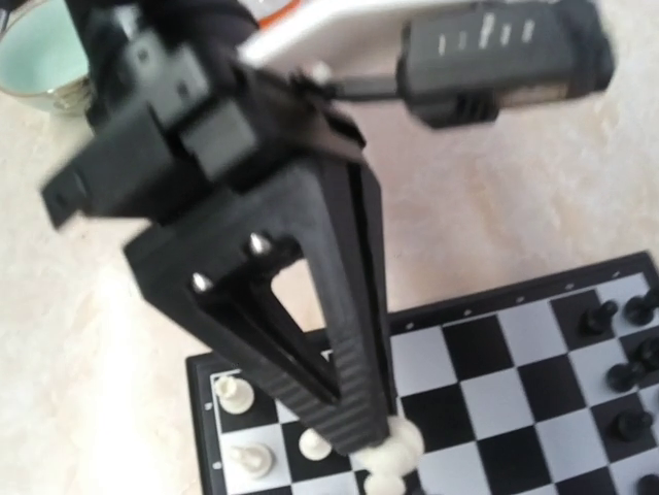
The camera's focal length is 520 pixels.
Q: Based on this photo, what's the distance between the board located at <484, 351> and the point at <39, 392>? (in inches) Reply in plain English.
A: The real-world distance between the board located at <484, 351> and the point at <39, 392> is approximately 10.4 inches.
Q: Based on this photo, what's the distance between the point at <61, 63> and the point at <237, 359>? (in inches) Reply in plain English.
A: The real-world distance between the point at <61, 63> and the point at <237, 359> is approximately 15.0 inches.
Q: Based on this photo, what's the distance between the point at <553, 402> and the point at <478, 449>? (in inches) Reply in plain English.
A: The real-world distance between the point at <553, 402> and the point at <478, 449> is approximately 1.9 inches.
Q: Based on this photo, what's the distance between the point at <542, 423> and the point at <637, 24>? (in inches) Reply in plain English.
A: The real-world distance between the point at <542, 423> and the point at <637, 24> is approximately 14.5 inches.
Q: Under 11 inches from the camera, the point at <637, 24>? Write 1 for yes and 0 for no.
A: 0
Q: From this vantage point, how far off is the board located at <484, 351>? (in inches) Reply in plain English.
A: From the lens, the board located at <484, 351> is about 10.7 inches away.
